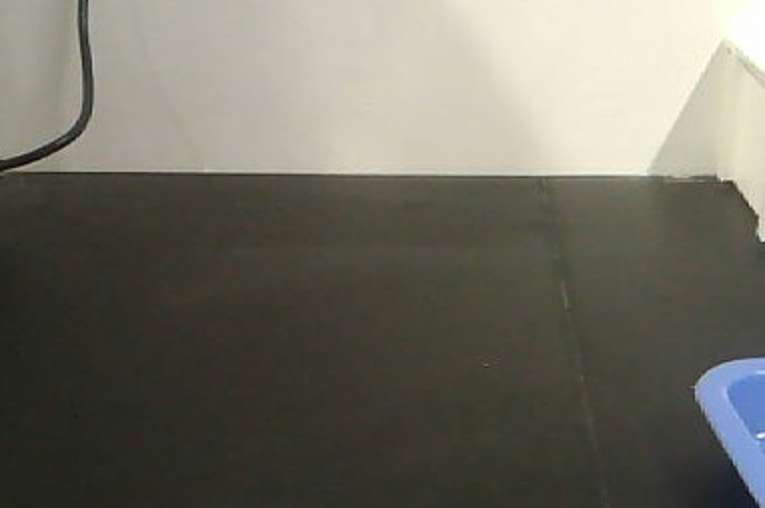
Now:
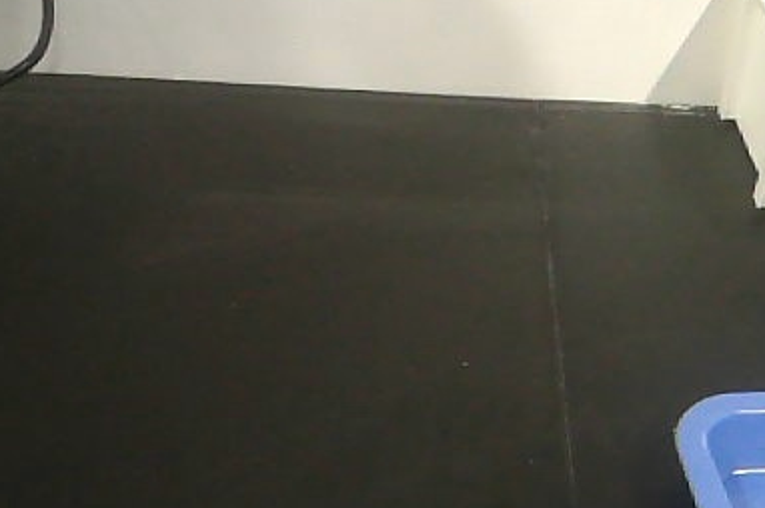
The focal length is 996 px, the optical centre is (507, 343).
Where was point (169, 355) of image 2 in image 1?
[195, 368]
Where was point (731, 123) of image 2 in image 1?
[730, 183]
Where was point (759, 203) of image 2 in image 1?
[763, 237]
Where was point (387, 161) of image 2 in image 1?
[403, 222]
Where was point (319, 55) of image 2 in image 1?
[337, 141]
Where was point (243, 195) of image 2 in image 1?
[266, 251]
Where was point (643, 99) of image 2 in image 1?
[644, 170]
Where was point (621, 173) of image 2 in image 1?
[628, 224]
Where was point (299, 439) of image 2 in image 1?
[323, 426]
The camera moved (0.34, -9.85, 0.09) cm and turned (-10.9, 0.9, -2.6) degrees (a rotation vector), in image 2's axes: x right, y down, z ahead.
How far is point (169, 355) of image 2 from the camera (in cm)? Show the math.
Same point in image 1: (195, 368)
Lens distortion: small
Corrected for the turn = (195, 368) rotated by (10.9, -0.9, 2.6) degrees = (176, 162)
Shift in y = 162 - 355 = -193 px
Pixels from centre = 162 - 343 = -181 px
Depth = (focal length * move down - pixels from centre * move ahead) / shift = (996 * (-9.85) - (-181) * 0.09) / (-193) = (-9810.6 - (-16.29)) / (-193) = -9794.31 / (-193) = 50.7 cm
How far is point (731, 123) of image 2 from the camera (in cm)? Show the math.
Same point in image 1: (730, 183)
Lens distortion: small
Corrected for the turn = (730, 183) rotated by (10.9, -0.9, 2.6) degrees = (736, -8)
Shift in y = -8 - 123 = -131 px
Pixels from centre = -8 - 343 = -351 px
Depth = (focal length * move down - pixels from centre * move ahead) / shift = (996 * (-9.85) - (-351) * 0.09) / (-131) = (-9810.6 - (-31.59)) / (-131) = -9779.01 / (-131) = 74.6 cm
